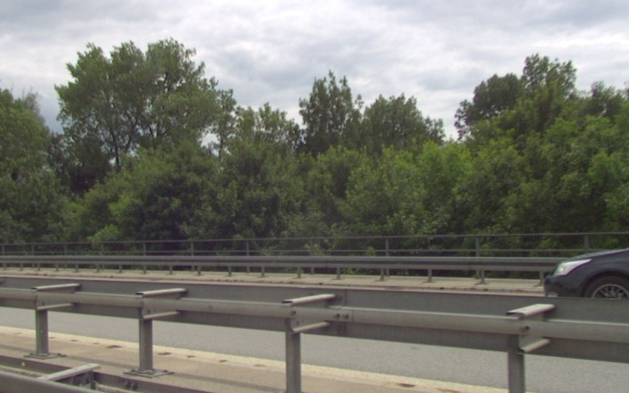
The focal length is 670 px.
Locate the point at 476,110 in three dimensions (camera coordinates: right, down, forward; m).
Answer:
(14.75, -7.69, 66.82)

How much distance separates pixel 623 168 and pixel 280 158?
1894 centimetres

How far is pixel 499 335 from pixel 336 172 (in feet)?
120

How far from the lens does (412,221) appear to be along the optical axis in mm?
27779

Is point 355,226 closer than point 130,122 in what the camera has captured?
Yes

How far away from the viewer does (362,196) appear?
35401 mm

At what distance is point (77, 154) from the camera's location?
72.7 meters

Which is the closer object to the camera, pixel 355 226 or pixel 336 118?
pixel 355 226

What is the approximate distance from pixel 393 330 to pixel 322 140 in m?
46.7

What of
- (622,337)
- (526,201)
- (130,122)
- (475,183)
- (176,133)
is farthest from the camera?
(130,122)

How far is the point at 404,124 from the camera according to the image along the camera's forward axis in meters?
71.6

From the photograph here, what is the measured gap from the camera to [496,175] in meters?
28.6

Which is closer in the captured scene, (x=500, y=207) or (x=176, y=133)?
(x=500, y=207)

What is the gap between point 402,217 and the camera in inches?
1118

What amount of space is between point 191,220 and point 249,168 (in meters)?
4.01

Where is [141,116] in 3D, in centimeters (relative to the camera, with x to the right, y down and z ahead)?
(-1924, -870, 7373)

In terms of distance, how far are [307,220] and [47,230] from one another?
3236 cm

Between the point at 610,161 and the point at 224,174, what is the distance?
67.0 feet

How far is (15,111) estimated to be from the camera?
6292cm

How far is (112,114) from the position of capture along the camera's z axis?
231 ft

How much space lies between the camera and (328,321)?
4.46 m

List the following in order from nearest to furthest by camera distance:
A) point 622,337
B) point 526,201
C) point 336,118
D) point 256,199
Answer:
point 622,337 < point 526,201 < point 256,199 < point 336,118

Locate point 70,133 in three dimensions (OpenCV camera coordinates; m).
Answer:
(-28.29, -7.19, 75.42)
